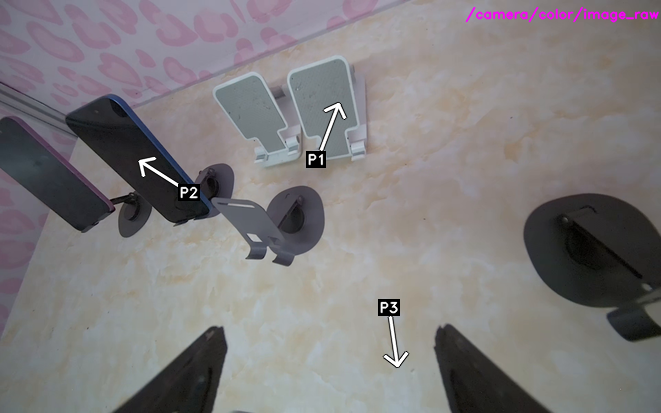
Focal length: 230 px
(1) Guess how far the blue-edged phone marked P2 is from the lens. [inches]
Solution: 9.9 inches from the camera.
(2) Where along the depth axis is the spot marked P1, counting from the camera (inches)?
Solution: 9.4 inches from the camera.
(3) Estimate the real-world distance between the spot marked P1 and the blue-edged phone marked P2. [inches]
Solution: Somewhere around 8.8 inches.
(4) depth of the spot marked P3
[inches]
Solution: The camera is 8.2 inches from the spot marked P3.
